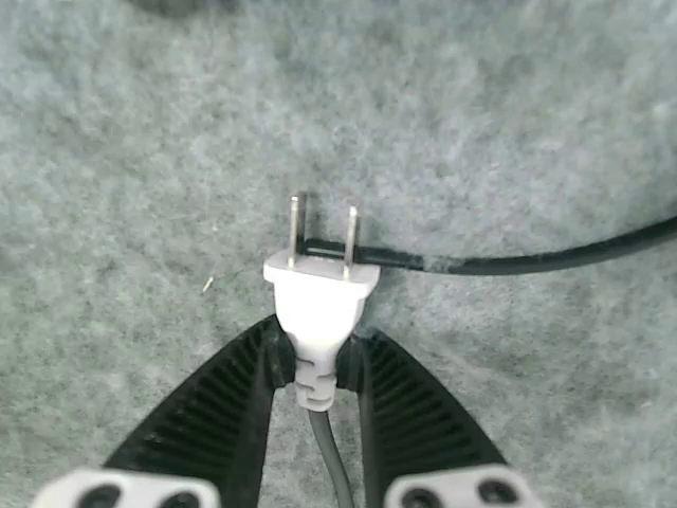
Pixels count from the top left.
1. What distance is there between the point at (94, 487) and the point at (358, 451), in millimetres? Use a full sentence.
The actual distance between the point at (94, 487) and the point at (358, 451) is close to 89 millimetres.
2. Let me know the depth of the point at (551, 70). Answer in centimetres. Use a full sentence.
The distance between the lens and the point at (551, 70) is 9.2 centimetres.
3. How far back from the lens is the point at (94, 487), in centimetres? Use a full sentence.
The camera is separated from the point at (94, 487) by 6.7 centimetres.
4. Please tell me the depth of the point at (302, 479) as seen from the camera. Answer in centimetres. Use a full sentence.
The z-distance from the camera to the point at (302, 479) is 15.0 centimetres.
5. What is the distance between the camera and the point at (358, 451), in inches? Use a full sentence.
From where the picture was taken, the point at (358, 451) is about 5.6 inches away.
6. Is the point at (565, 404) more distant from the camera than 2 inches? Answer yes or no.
yes
